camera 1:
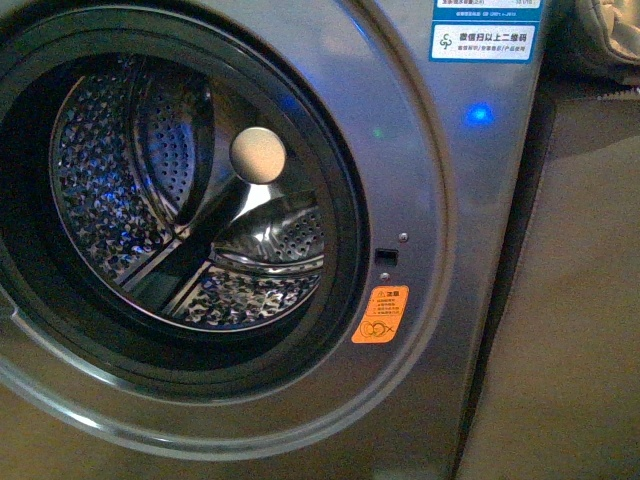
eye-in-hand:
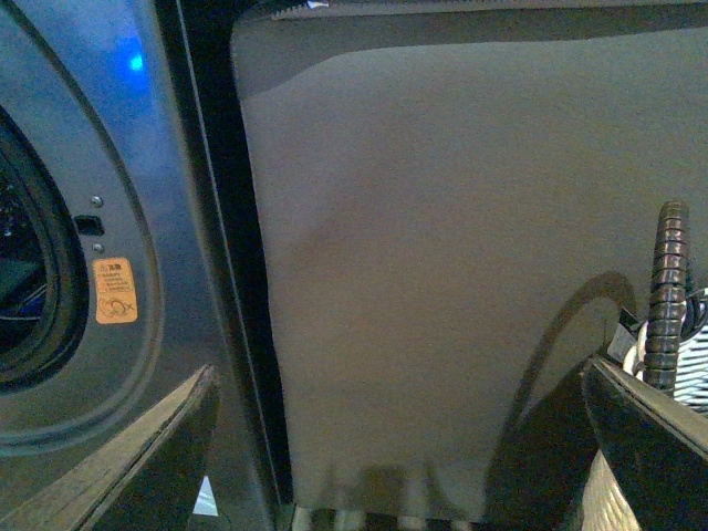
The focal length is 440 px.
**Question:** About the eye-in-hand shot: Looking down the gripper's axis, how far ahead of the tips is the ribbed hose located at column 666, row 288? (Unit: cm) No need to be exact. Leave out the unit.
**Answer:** 9

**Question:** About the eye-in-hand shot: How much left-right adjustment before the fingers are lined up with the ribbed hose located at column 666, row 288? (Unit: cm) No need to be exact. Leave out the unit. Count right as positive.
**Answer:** +13

